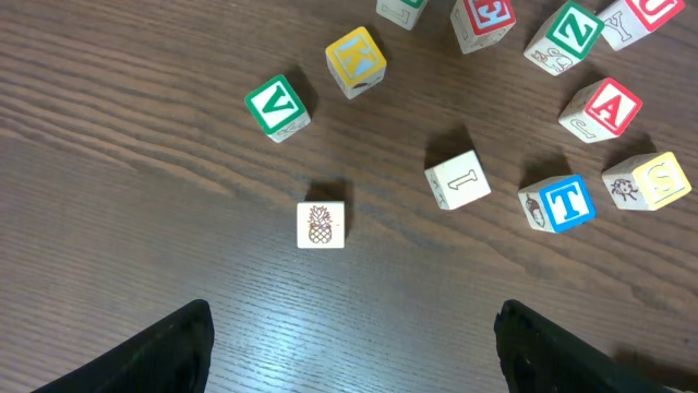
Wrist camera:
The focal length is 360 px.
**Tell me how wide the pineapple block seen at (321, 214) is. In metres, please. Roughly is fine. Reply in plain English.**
The pineapple block seen at (321, 214) measures 0.03 m across.

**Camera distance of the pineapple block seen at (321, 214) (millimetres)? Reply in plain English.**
The depth of the pineapple block seen at (321, 214) is 228 mm.

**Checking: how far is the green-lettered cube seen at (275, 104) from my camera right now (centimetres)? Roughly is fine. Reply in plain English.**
Seen from the camera, the green-lettered cube seen at (275, 104) lies at a depth of 23 cm.

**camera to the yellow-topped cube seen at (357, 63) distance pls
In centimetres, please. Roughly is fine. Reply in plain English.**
The estimated depth of the yellow-topped cube seen at (357, 63) from the camera is 23 cm.

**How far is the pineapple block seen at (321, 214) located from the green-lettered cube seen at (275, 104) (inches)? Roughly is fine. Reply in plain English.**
distance from the pineapple block seen at (321, 214) to the green-lettered cube seen at (275, 104) is roughly 3 in

